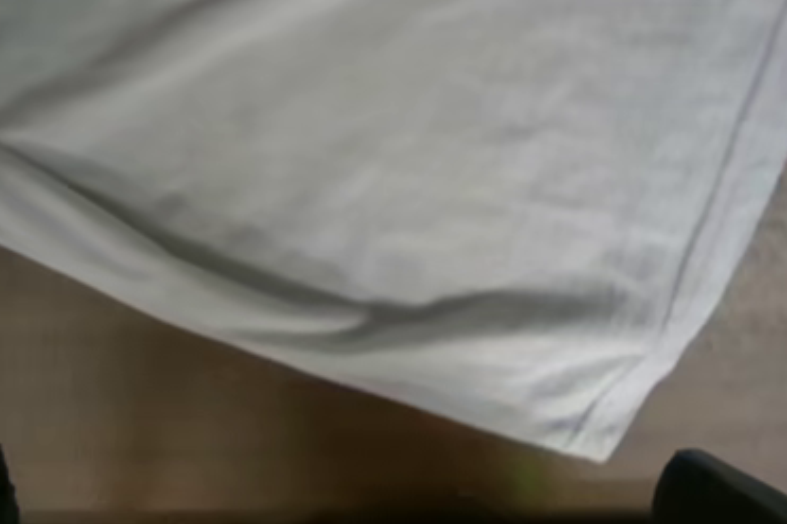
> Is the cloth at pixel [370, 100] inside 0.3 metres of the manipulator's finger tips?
Yes.
